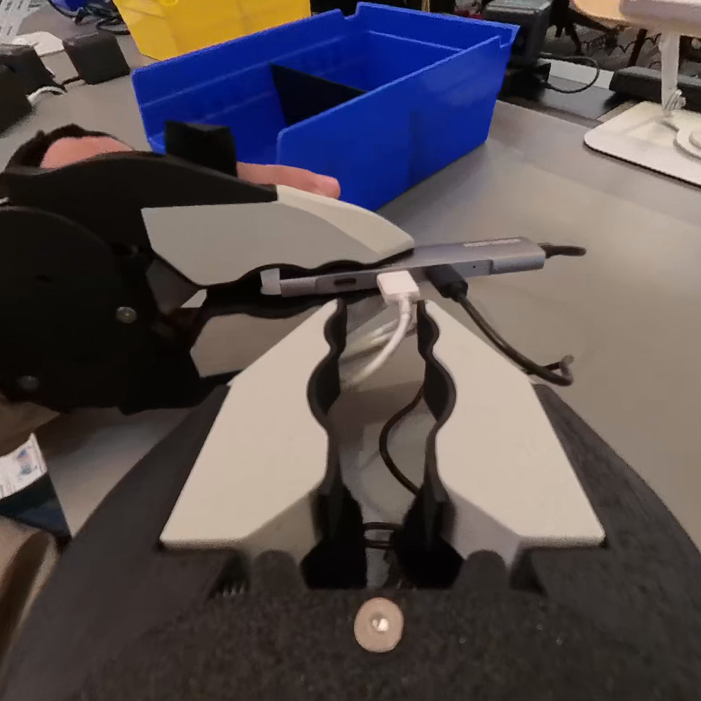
Q1. How far apart are the white USB-C plug at <397, 285> and the yellow bin at <216, 2> in real space, point to point?
A1. 83.0 cm.

Q2. How far apart are the blue bin at <373, 154> and the grey table at <687, 410> in real space, point to point?
A2. 27.9 cm.

Q3. How far apart are the black plug at <447, 279> and the spot at <139, 512> in real space, point to point?
A3. 12.0 cm.

Q4. How far apart are the spot at <480, 441> and the slim grey hub at <472, 260> in real space, point to point?
A4. 9.5 cm.

Q5. How far apart are the spot at <680, 112> and the spot at <527, 225> in real space, point to point?
A5. 28.8 cm.

Q6. How far apart are the spot at <55, 456> and the spot at <382, 194> in real space, point to point?
A6. 30.6 cm.

Q7. What is the distance between the camera and the black plug at <447, 279>?
A7. 15.0 cm.

Q8. Report the depth value at the slim grey hub at <472, 260>.
A8. 15.3 cm.

